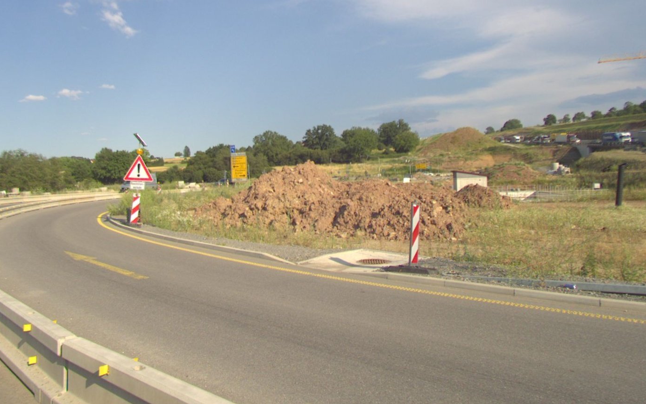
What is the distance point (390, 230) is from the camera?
624 inches

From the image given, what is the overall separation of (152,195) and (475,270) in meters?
22.4

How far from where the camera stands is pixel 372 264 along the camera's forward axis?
9691mm

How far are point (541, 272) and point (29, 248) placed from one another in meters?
12.0

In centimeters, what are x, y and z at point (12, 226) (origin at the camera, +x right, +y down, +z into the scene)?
(-1355, 103, 1916)

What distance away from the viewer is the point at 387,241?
1496 centimetres

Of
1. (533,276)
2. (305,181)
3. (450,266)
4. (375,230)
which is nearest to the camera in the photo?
(533,276)

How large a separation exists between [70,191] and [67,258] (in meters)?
44.3

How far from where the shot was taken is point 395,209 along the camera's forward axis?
1661 centimetres

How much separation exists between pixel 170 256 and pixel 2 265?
3.44 meters

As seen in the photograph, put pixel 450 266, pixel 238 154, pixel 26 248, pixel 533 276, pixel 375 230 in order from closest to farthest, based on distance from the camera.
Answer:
1. pixel 533 276
2. pixel 450 266
3. pixel 26 248
4. pixel 375 230
5. pixel 238 154

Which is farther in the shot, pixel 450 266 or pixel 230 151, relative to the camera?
pixel 230 151

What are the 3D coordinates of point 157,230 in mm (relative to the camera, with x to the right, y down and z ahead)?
(-6230, 1043, 17098)

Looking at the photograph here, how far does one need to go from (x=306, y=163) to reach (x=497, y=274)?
24.3m

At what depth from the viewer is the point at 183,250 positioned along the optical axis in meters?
11.6

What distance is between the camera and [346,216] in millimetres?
17866

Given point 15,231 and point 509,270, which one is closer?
point 509,270

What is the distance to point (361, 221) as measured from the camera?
1687 cm

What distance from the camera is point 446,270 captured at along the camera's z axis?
27.9 feet

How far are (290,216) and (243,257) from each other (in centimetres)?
891

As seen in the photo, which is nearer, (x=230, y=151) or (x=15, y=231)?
(x=15, y=231)

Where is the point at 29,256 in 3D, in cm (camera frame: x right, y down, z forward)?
(-692, 127, 1040)

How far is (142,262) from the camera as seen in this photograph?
9.65 m
